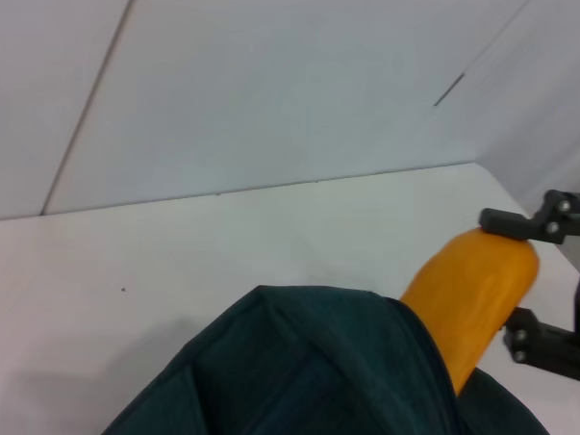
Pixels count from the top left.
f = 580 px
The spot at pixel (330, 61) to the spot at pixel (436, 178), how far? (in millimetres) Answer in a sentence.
As the crow flies, the spot at pixel (330, 61) to the spot at pixel (436, 178) is 361 mm.
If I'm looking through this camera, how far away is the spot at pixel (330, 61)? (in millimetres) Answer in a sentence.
From the lens, the spot at pixel (330, 61) is about 429 mm away.
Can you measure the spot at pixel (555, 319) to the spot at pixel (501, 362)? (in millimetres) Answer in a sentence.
The spot at pixel (555, 319) and the spot at pixel (501, 362) sit about 147 mm from each other.
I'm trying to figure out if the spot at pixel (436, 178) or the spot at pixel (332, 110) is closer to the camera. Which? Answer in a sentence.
Between the spot at pixel (436, 178) and the spot at pixel (332, 110), the one more in the foreground is the spot at pixel (332, 110).
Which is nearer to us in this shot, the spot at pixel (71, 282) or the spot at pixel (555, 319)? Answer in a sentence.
In this photo, of the spot at pixel (71, 282) and the spot at pixel (555, 319), the one closer to the camera is the spot at pixel (71, 282).
